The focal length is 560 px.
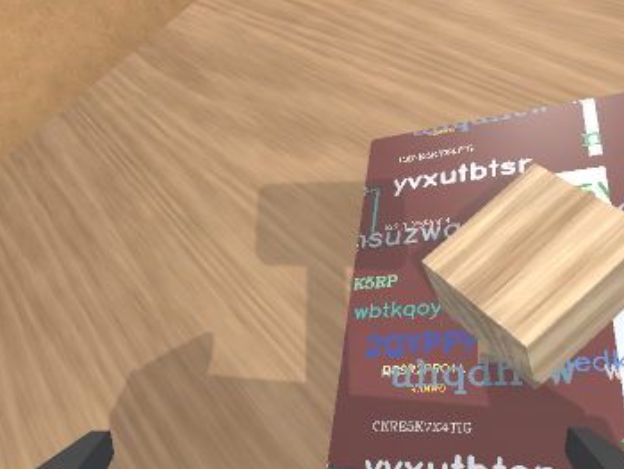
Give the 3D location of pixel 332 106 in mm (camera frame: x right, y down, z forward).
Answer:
(16, -91, 409)

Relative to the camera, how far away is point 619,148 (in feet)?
0.887

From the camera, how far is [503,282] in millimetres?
206

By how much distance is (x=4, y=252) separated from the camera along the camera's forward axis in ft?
1.535

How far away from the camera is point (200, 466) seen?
0.900 ft

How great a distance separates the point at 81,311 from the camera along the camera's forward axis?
1.261 feet

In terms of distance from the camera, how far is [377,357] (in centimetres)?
25.4

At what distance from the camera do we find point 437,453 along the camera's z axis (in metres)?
0.217

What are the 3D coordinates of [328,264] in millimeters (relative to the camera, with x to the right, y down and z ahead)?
(10, 18, 321)

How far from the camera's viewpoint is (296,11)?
20.13 inches
